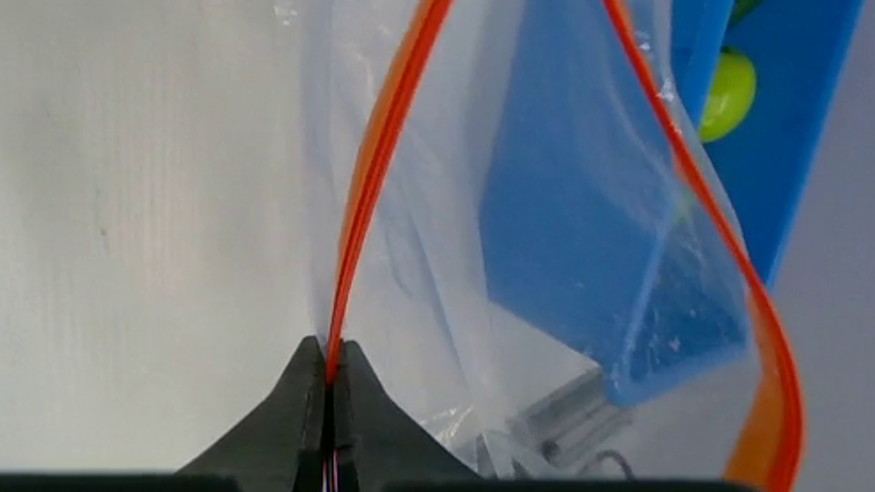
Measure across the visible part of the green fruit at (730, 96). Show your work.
Physical size ≈ 6.5 cm
Edge pixels: (718, 139), (743, 56)
Apparent size = sqrt((743 - 718)^2 + (139 - 56)^2) = 87 px
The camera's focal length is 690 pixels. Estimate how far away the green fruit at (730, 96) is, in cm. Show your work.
Distance = focal length * physical size / apparent size = 690 * 6.5 / 87 = 51.6 cm
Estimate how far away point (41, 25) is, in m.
0.236
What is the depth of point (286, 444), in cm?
8.8
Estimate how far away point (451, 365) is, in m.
0.492
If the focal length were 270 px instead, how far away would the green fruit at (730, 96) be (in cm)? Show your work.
Distance = focal length * physical size / apparent size = 270 * 6.5 / 87 = 20.2 cm
